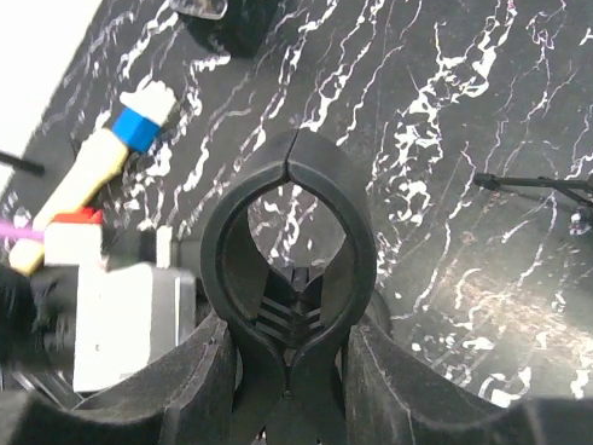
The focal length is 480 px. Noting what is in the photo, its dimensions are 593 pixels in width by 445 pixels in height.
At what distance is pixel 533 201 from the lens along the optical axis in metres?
0.411

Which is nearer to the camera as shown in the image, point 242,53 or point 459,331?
point 459,331

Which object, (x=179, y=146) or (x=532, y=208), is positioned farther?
(x=179, y=146)

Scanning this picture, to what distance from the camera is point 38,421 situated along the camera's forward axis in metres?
0.037

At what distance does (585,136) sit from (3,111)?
2.393 feet

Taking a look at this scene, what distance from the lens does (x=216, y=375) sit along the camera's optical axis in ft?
0.314

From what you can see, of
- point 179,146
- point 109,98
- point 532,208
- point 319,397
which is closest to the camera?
point 319,397

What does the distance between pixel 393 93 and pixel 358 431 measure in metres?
0.426

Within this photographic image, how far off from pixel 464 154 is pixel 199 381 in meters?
0.409

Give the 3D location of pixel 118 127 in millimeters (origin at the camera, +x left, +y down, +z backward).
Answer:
(210, -112, -566)

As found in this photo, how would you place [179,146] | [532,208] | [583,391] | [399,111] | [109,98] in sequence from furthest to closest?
[109,98] → [179,146] → [399,111] → [532,208] → [583,391]

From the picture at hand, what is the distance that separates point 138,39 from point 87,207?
0.232 m

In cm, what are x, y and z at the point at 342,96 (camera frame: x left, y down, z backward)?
(-4.8, -13.1, -50.4)

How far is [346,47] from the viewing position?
51.6 centimetres

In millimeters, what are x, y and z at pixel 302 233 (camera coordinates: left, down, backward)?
(-6, 12, -486)

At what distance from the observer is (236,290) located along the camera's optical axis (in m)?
0.123

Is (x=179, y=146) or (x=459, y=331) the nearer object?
(x=459, y=331)

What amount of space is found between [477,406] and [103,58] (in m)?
0.699

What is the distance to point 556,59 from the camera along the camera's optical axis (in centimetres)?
43.1

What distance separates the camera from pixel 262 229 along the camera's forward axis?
50.5cm

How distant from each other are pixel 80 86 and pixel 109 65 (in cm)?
5.3

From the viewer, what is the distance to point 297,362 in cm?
12.5

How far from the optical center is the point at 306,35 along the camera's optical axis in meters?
0.539
